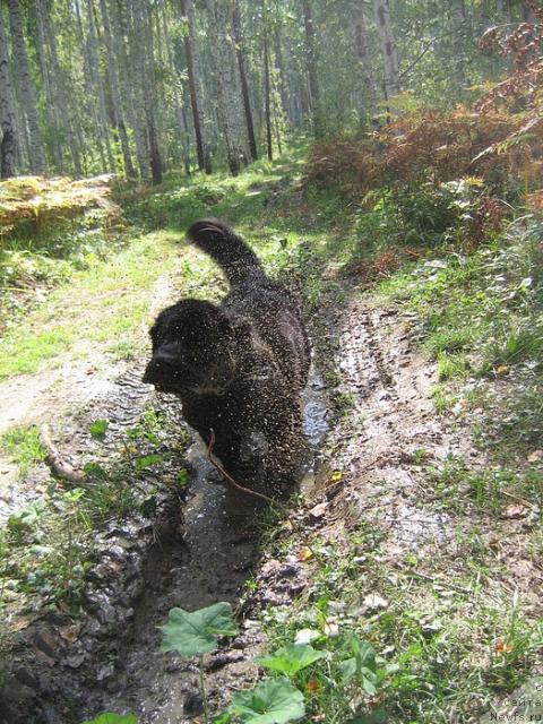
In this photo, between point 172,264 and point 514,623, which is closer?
point 514,623

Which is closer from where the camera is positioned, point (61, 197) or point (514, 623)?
point (514, 623)

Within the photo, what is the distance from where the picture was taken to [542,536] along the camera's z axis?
101 inches

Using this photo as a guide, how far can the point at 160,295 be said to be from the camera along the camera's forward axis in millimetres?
7840

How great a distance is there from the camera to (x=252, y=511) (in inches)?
158

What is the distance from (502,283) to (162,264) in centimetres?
636

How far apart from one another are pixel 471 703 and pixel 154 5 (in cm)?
3030

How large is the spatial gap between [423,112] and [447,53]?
19.2 meters

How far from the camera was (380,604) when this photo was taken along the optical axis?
8.05 ft

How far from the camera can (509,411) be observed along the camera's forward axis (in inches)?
137

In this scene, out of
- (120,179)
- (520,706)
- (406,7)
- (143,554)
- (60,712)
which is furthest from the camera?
(406,7)

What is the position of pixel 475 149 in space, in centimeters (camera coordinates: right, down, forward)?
(274, -284, 740)

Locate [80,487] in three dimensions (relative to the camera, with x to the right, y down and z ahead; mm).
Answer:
(-1347, 883, 3900)

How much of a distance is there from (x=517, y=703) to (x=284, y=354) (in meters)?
3.38

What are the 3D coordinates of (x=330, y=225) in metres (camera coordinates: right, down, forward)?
(1.12, -2.58, 10.43)

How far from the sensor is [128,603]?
3.13 m

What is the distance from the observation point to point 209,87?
124ft

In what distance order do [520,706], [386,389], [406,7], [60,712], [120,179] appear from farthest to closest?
[406,7], [120,179], [386,389], [60,712], [520,706]

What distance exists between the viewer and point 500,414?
11.5ft

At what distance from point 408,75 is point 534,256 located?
2132cm

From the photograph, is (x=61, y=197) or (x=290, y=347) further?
(x=61, y=197)

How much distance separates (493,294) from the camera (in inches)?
193

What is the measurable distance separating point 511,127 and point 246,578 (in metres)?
6.39
